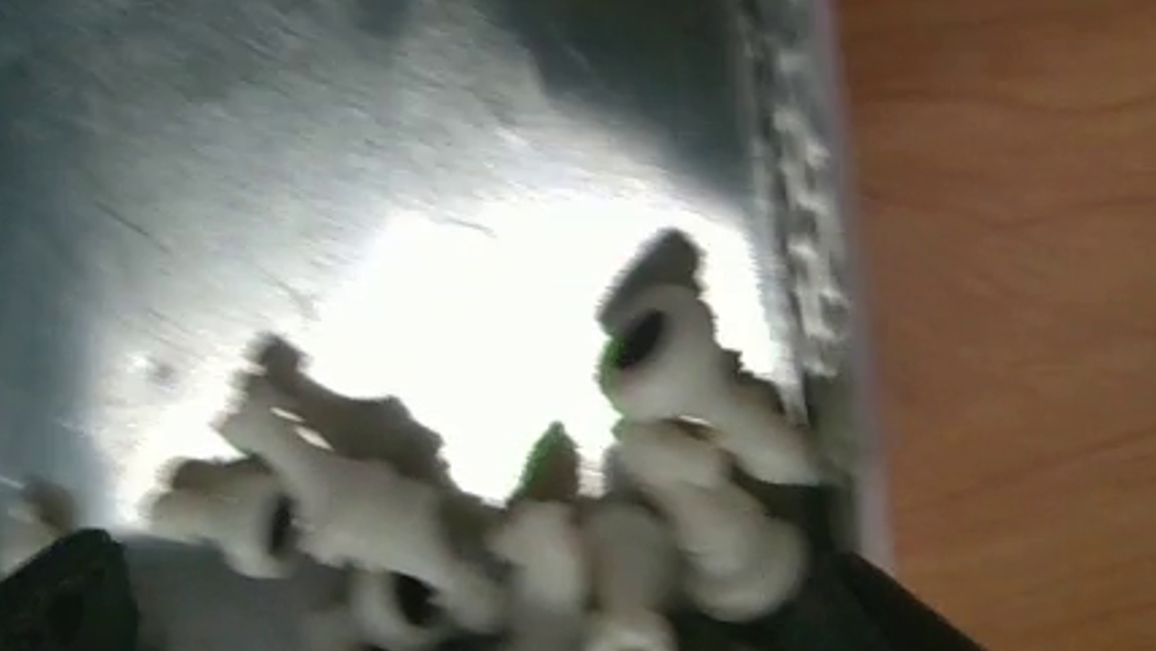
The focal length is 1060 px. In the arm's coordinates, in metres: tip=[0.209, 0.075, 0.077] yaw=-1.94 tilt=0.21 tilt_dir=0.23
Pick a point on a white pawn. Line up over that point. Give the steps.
White pawn: at (668, 368)
Spot straight below the gripper: (530, 311)
Offset right in the picture ≈ 0.020 m
Offset up in the picture ≈ -0.001 m
Picture right, in the arm's axes = (cos(yaw), sin(yaw)) = (cos(-1.94), sin(-1.94)) = (-0.361, -0.933)
Picture up, in the arm's axes = (-sin(yaw), cos(yaw)) = (0.933, -0.361)
Move = offset right · picture right + offset up · picture up = 0.020 · (-0.361, -0.933) + (-0.001) · (0.933, -0.361) = (-0.008, -0.018) m
New position = tip + move = (0.209, 0.075) + (-0.008, -0.018) = (0.201, 0.057) m
Distance to move = √((-0.008)² + (-0.018)²) = 0.01970 m
Lined up to begin with (within 0.02 m)? 0.01970 < 0.02, so yes
